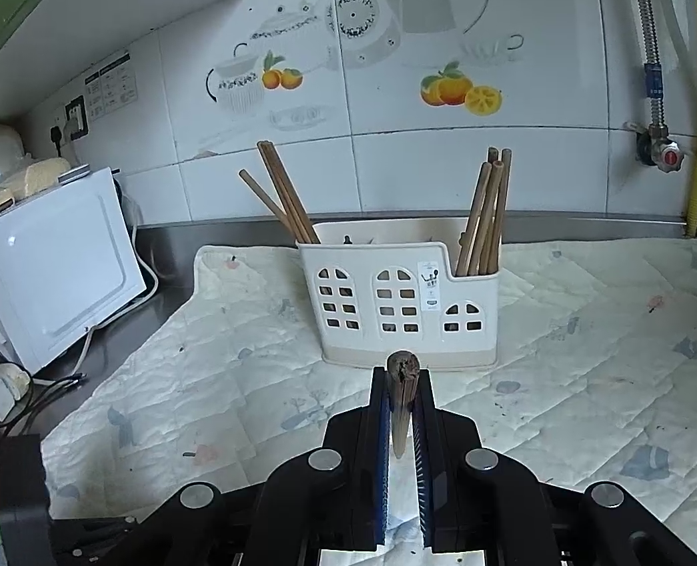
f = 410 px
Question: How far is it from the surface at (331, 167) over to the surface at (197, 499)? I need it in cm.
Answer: roughly 53.0 cm

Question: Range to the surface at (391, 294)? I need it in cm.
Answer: The camera is 38.7 cm from the surface at (391, 294).

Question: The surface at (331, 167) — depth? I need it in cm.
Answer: Maybe 55.8 cm.

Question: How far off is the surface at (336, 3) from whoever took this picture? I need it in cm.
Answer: 44.6 cm from the camera.

